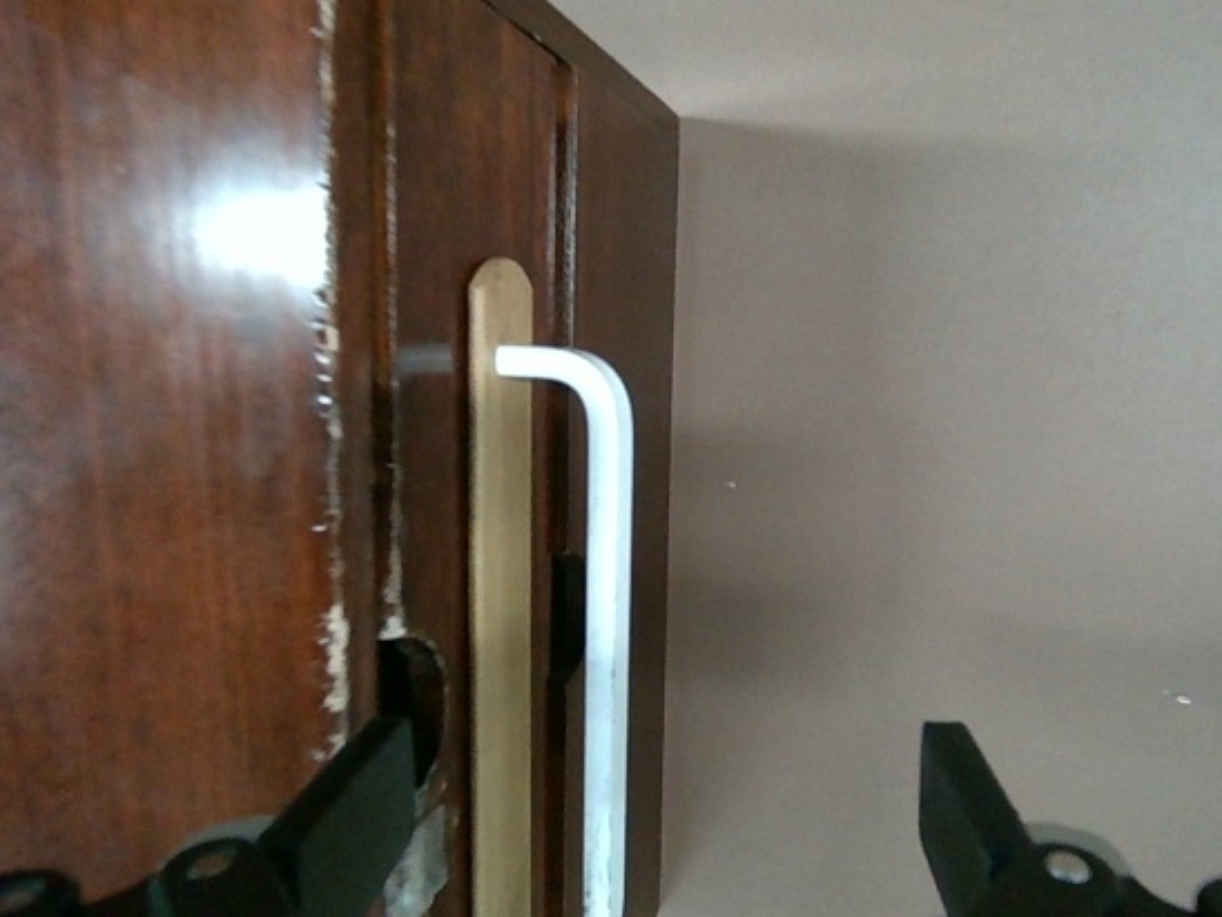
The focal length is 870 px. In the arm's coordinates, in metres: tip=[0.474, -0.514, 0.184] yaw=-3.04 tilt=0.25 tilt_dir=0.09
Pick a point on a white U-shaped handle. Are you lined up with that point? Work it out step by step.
White U-shaped handle: pixel (576, 369)
Where the gripper would land: (813, 552)
Error right in the picture ~ -0.031 m
Error up in the picture ~ 0.076 m
Picture right, in the arm's axes = (cos(yaw), sin(yaw)) = (cos(-3.04), sin(-3.04)) = (-0.995, -0.101)
Picture up, in the arm's axes = (-sin(yaw), cos(yaw)) = (0.101, -0.995)
Move = error right * picture right + error up * picture up = -0.031 * (-0.995, -0.101) + 0.076 * (0.101, -0.995) = (0.039, -0.072) m
Goal = tip + move = (0.474, -0.514) + (0.039, -0.072) = (0.513, -0.586) m
Length of the move = sqrt(0.039**2 + (-0.072)**2) = 0.082 m
Lined up (within 0.02 m)? 0.082 >= 0.02, so no
